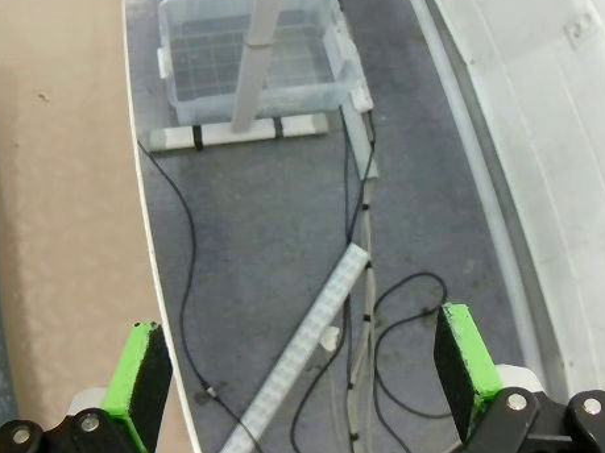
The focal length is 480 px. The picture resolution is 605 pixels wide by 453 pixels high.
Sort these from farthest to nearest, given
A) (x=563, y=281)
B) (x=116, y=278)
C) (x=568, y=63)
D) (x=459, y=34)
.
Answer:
1. (x=459, y=34)
2. (x=563, y=281)
3. (x=568, y=63)
4. (x=116, y=278)

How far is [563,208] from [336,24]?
33.10 inches

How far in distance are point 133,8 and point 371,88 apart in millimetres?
813

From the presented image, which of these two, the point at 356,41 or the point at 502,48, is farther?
the point at 356,41

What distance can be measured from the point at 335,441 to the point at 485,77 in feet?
3.808

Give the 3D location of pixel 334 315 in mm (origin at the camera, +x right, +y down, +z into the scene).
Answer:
(81, 232, 1238)

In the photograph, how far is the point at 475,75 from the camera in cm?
144.1

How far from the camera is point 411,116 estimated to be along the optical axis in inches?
57.20

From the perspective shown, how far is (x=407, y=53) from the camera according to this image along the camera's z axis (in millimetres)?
1526

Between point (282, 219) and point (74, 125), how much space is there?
960 millimetres

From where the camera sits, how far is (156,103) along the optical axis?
1.309m

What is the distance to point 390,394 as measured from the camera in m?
1.209

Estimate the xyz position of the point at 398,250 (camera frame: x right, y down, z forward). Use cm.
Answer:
(26.7, 6.9, 132.4)

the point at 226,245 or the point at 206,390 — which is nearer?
the point at 206,390

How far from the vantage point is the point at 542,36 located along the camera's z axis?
111.2cm

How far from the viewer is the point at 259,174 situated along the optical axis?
1.308 metres

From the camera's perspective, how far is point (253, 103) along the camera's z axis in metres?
1.179

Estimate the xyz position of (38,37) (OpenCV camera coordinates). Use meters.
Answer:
(-0.229, -0.159, 0.349)

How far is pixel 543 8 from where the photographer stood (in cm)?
107.9

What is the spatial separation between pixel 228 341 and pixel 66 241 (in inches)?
35.56

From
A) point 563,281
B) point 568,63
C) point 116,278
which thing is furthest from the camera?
point 563,281

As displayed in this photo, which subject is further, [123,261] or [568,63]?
[568,63]

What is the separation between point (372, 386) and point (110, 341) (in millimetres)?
1017
